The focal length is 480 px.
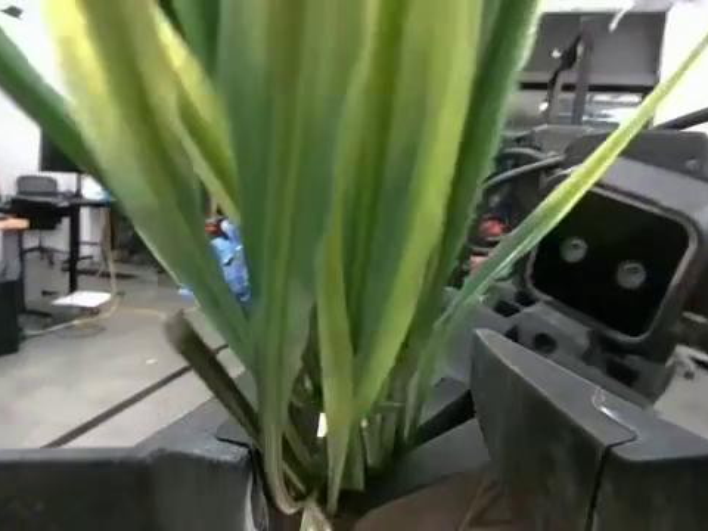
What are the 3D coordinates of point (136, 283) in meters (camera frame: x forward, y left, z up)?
(5.246, 2.408, -0.204)

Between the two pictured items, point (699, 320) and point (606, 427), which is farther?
point (699, 320)

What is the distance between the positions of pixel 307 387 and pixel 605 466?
0.046 m

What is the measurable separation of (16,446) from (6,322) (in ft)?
4.210

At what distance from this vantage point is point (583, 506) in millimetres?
63

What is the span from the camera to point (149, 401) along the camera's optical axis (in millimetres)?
2662

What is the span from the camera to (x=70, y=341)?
3.493 m

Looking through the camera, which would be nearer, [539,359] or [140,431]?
[539,359]

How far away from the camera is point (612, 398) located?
0.235 ft

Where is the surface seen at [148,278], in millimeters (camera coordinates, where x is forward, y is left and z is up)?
(5493, 2382, -145)

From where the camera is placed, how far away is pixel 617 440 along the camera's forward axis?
5.9 centimetres

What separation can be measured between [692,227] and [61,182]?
4596mm

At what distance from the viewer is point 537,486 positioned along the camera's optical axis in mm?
75

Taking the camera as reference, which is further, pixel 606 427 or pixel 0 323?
pixel 0 323

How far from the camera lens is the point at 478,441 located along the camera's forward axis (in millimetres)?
111

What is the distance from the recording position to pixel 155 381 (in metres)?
2.944

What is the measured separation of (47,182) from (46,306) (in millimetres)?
1014

